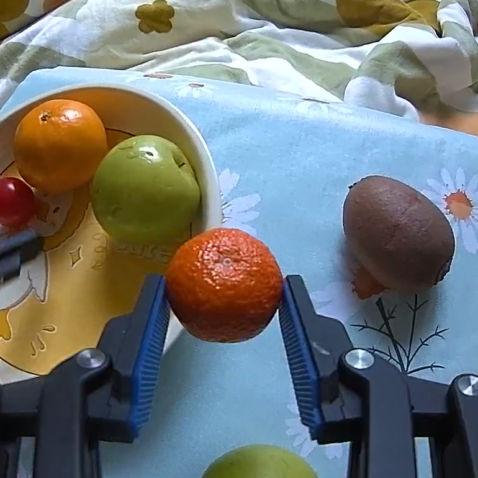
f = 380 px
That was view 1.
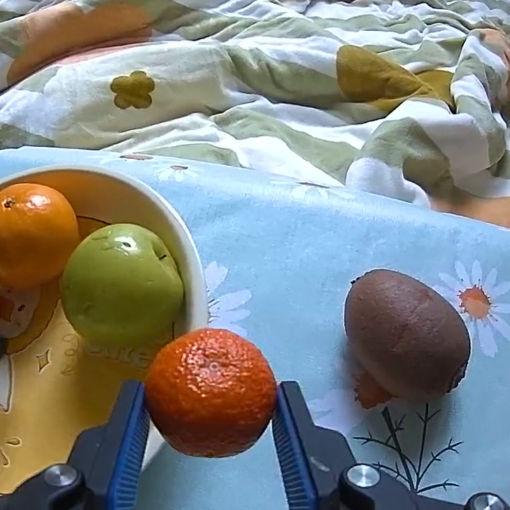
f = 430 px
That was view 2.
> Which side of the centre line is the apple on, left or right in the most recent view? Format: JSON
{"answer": "left"}
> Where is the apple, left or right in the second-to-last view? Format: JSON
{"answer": "left"}
